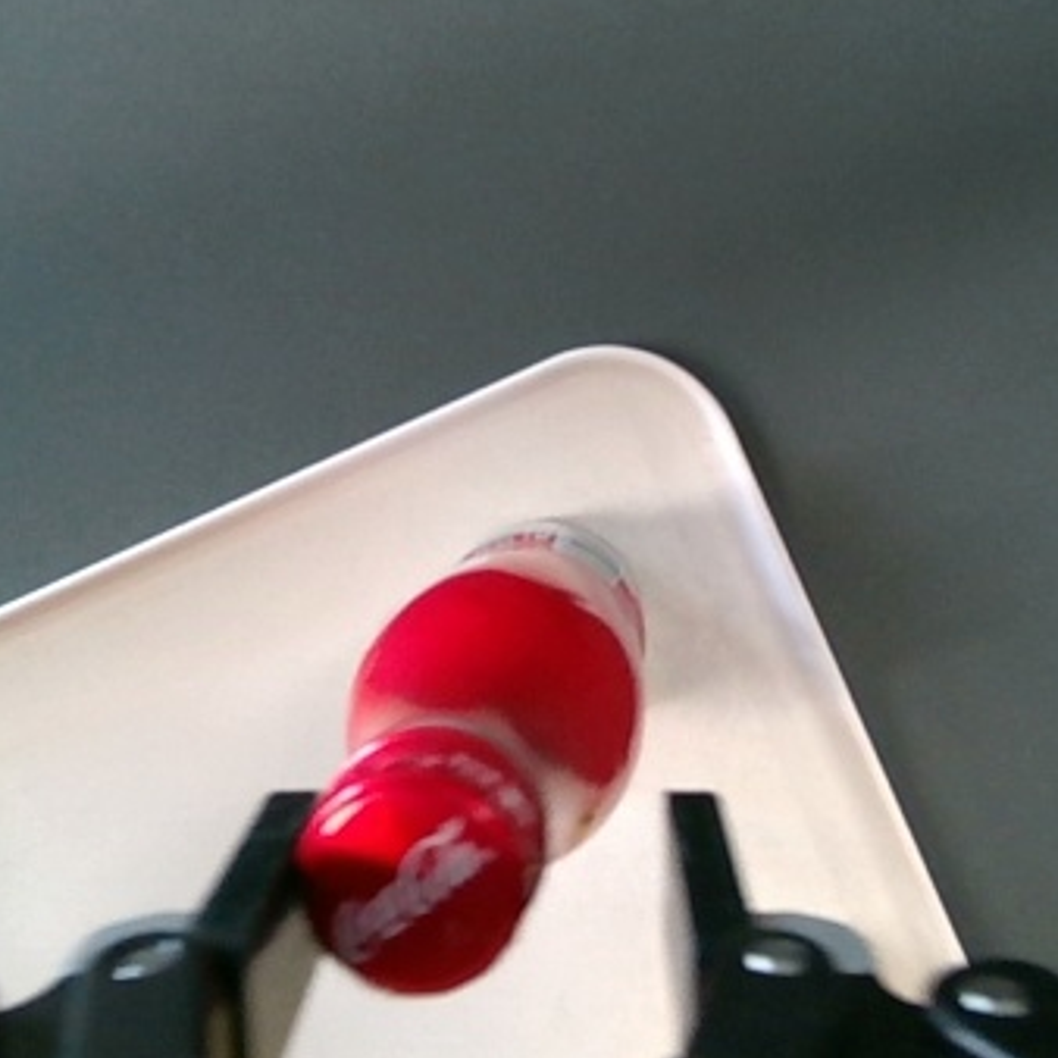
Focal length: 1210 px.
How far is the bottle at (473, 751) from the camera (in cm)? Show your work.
Physical size ~ 4.3 cm
Opposite edges: (360, 664), (583, 836)
Apparent size = sqrt((583 - 360)**2 + (836 - 664)**2) = 282 px
Distance from the camera = focal length * physical size / apparent size = 1210 * 4.3 / 282 = 18.5 cm
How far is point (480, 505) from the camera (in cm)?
31.5
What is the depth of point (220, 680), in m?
0.32
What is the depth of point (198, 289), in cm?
32.0
